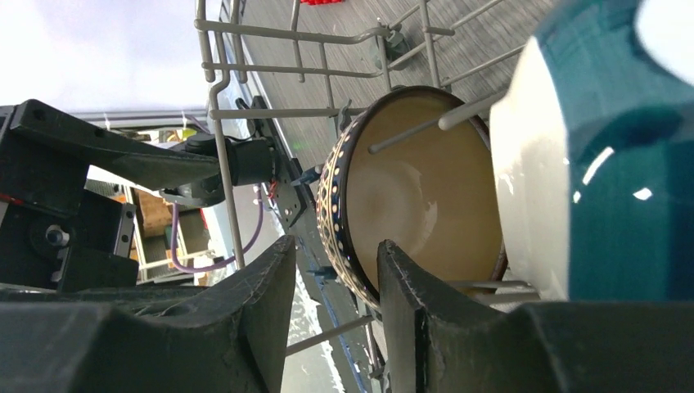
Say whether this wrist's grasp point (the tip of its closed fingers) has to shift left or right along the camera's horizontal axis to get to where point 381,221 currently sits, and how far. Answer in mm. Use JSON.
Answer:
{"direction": "right", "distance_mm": 22}

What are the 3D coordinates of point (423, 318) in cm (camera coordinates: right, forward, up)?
(1.5, 6.7, -2.2)

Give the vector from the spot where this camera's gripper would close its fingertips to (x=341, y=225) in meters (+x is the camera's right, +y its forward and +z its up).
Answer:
(0.003, -0.014, 0.009)

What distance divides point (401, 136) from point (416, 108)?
0.015m

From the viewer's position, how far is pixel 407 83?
0.286 metres

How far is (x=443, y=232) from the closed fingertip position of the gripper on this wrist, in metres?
0.065

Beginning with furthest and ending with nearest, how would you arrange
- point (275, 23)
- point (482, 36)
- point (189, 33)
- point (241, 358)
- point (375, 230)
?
1. point (189, 33)
2. point (275, 23)
3. point (482, 36)
4. point (375, 230)
5. point (241, 358)

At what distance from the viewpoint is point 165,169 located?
0.258 m

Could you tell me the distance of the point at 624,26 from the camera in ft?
0.213

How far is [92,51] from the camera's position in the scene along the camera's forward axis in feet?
1.936

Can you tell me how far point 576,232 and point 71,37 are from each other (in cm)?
73.3

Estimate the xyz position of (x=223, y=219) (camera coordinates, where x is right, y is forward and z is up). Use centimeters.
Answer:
(-28.8, 85.7, -4.4)

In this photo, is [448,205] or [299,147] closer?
[448,205]

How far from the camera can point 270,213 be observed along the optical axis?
575mm

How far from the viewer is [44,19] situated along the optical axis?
0.519 meters

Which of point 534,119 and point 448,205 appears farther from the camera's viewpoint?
point 448,205

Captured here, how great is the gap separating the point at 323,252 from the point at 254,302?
15.03 inches

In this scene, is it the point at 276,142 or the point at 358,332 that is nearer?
the point at 358,332

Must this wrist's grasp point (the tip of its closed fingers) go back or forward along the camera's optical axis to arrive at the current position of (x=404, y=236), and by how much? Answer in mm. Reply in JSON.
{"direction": "forward", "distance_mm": 31}

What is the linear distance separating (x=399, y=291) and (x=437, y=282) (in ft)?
0.041

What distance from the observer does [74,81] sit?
2.043 feet

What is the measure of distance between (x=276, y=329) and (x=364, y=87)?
0.905ft

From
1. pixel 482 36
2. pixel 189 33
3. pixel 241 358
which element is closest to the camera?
pixel 241 358

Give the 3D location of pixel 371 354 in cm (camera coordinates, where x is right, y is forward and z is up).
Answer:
(3.2, 38.8, -16.8)

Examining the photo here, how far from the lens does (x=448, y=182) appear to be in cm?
18.0

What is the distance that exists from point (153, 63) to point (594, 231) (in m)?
0.763

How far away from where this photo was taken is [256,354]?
0.076 m
